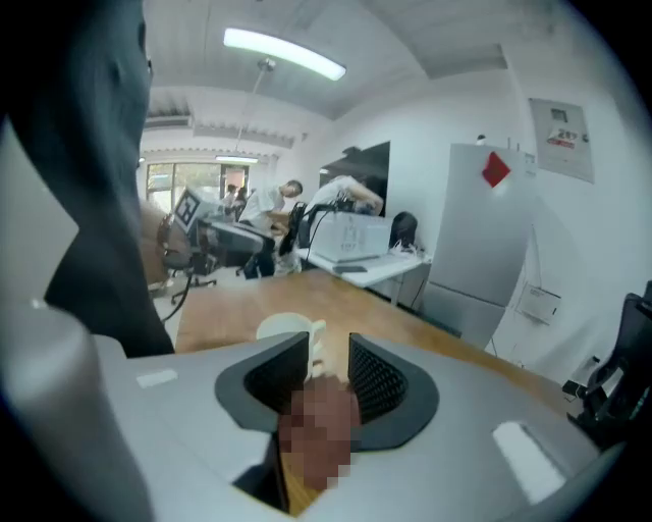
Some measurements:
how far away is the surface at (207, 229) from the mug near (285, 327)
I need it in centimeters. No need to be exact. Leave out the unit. 22
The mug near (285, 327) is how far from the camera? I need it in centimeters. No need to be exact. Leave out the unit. 26
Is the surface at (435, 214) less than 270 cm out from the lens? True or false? True.
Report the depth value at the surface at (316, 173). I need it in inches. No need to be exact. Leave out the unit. 114
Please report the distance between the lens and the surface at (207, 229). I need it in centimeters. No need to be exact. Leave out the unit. 22
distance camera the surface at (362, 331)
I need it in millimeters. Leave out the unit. 367
